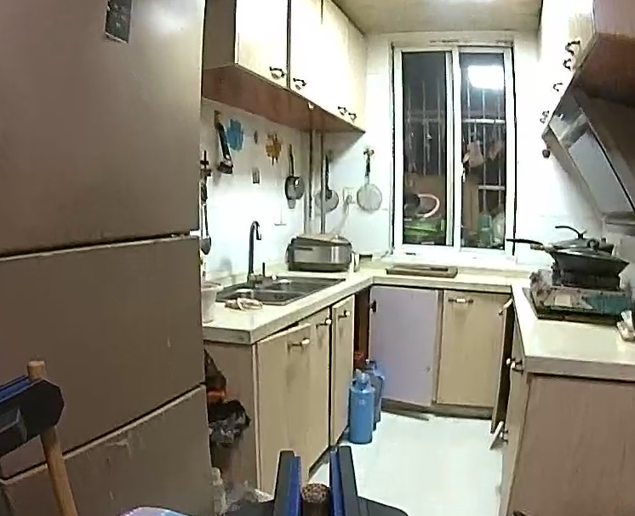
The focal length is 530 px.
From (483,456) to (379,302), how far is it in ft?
3.351

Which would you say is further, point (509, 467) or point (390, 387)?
point (390, 387)

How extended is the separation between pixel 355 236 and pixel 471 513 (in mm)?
1945

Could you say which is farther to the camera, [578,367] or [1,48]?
[578,367]

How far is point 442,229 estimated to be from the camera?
3.343 meters

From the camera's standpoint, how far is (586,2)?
121.9 cm

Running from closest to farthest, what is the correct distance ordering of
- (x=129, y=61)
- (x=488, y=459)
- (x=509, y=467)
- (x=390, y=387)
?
(x=129, y=61) < (x=509, y=467) < (x=488, y=459) < (x=390, y=387)

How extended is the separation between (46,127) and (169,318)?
477mm

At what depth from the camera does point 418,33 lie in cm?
317.7

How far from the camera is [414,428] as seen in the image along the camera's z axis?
2687mm

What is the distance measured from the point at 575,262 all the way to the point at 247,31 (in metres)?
1.450

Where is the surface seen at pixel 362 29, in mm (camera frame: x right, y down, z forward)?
(286, -1482, 3155)

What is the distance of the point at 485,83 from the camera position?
10.326 feet

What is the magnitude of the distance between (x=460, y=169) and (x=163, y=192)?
2.598 m

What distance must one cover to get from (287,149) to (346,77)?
22.06 inches

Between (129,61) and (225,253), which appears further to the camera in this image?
(225,253)

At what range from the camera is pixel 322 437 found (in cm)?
220.2

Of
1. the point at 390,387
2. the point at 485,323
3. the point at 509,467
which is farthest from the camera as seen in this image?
the point at 390,387

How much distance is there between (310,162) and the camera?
334.6 cm

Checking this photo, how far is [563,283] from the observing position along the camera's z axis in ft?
5.982

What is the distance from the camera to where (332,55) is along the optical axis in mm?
2612

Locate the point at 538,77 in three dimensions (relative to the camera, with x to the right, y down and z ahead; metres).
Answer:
(1.373, -1.166, 2.965)

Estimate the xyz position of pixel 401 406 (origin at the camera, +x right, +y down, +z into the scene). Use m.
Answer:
(0.489, 0.851, 2.923)
